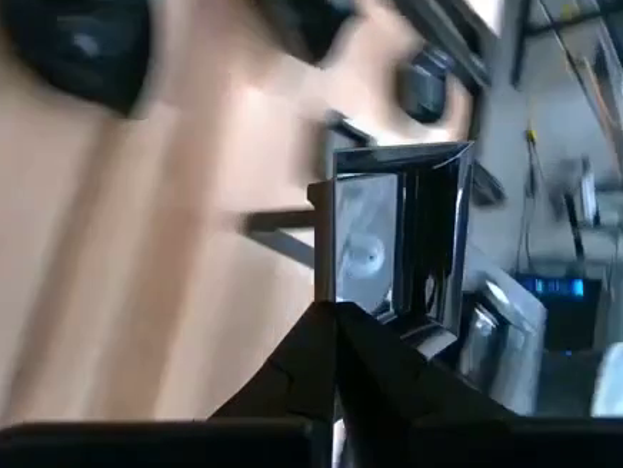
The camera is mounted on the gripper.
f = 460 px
### how far apart pixel column 576, row 171 and the square mini plate near column 392, row 239
A rough figure will do.
That's roughly 4.23 metres.

### What's the length of the vector from pixel column 573, row 185 to pixel column 72, row 148? A rough figure will do.
Around 3.93 metres.

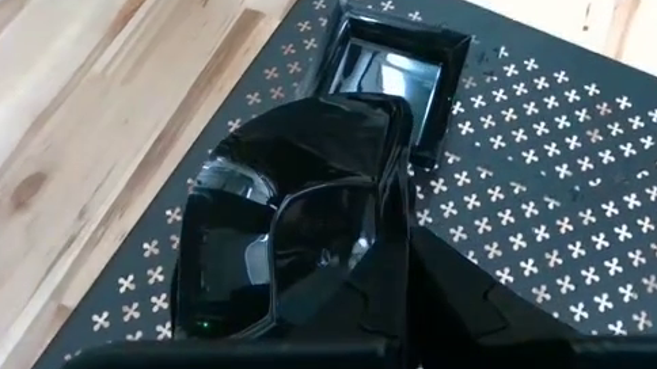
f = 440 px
### how far apart pixel column 367, row 362 and the square plate near column 388, row 65
A rough figure will do.
That's roughly 0.17 metres.

### What's the length of the vector from pixel column 149, row 253 to pixel column 547, row 90? A rough figure will do.
Around 0.19 metres.

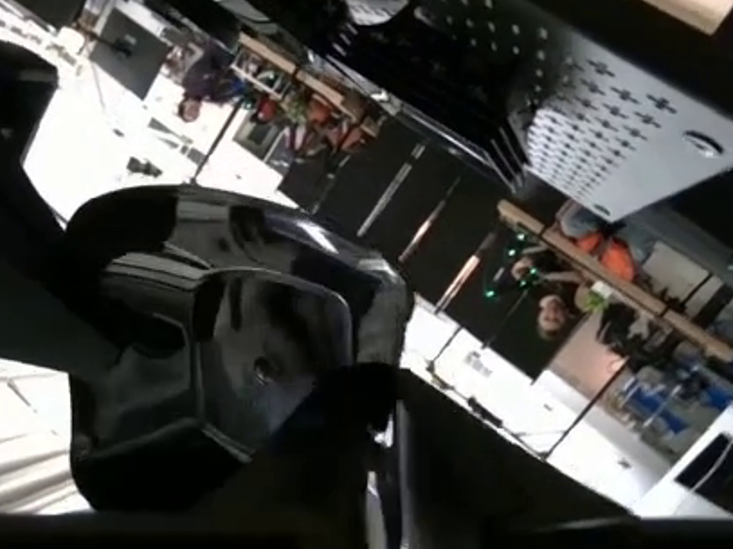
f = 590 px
### how far apart pixel column 251, row 121 and the glossy rounded-square mini plate near column 244, row 373
A rough figure will do.
That's roughly 3.86 metres.

### What's the length of the vector from pixel column 510, row 413 to pixel column 703, row 301? A rough figure will do.
Around 1.37 metres.

